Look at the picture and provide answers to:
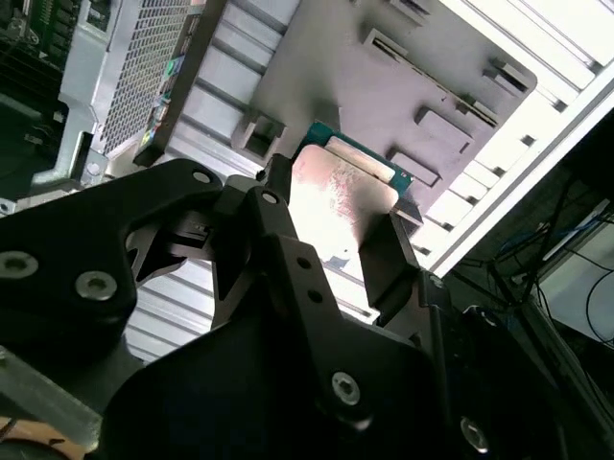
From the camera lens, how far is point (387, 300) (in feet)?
0.441

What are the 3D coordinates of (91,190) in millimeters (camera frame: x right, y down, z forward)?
(-49, -8, 86)

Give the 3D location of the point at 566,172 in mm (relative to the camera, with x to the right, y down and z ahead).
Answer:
(868, -180, 1252)

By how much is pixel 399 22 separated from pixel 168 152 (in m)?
0.255

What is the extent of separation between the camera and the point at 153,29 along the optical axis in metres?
0.233

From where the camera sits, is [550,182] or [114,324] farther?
[550,182]

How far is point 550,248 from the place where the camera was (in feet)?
3.839

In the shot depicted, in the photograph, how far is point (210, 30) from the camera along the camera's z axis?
1.046 feet

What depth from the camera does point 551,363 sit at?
3.188 ft

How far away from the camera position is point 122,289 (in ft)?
0.224

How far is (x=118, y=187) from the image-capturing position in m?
0.090

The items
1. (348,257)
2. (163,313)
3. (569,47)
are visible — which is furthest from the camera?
(163,313)

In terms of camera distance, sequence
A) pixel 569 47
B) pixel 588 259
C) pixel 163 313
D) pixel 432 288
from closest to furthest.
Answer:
pixel 432 288 < pixel 569 47 < pixel 163 313 < pixel 588 259

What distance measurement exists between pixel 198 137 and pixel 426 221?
264 mm

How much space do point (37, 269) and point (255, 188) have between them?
0.204 ft

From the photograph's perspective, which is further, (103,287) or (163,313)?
(163,313)

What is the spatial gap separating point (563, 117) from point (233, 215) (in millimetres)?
383

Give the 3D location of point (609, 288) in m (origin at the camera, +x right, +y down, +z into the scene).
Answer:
(1.081, 0.221, 1.336)

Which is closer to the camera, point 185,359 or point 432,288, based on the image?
point 185,359

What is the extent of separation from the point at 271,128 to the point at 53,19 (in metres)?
0.203

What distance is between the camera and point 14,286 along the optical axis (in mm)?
59

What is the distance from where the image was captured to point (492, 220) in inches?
16.70

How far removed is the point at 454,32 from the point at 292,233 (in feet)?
1.004
